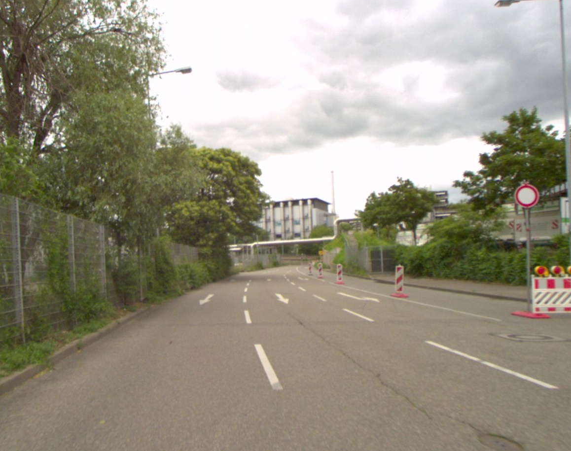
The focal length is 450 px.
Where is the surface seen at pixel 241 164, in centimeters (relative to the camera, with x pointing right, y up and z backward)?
(-400, 496, -3743)

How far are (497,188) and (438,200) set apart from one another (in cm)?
1590

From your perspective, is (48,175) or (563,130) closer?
(48,175)

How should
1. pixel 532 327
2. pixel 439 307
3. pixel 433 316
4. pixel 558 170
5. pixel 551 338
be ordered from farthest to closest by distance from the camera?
pixel 558 170
pixel 439 307
pixel 433 316
pixel 532 327
pixel 551 338

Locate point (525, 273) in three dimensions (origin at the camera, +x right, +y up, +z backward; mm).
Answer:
(10229, -2200, -21911)

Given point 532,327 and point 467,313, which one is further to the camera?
point 467,313

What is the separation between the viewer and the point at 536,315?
1235 centimetres

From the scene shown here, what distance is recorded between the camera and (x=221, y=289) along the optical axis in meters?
22.4

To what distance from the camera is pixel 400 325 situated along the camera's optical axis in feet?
35.6

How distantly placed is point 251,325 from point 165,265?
34.3 ft

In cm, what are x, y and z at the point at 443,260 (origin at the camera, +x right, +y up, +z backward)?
(943, -234, -3033)

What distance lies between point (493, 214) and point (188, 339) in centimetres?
2378

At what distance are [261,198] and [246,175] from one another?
661 centimetres

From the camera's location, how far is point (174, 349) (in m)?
8.32

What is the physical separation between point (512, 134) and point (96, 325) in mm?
21161

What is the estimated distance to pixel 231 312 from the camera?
42.7ft

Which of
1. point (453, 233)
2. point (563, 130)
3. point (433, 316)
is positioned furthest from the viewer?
point (453, 233)

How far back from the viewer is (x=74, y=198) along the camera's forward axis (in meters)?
12.9

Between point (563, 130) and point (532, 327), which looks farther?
point (563, 130)

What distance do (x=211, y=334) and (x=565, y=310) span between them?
910 cm

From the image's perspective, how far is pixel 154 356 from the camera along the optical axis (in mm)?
7597

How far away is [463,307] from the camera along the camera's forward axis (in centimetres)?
1452

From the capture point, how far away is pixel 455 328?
10589mm
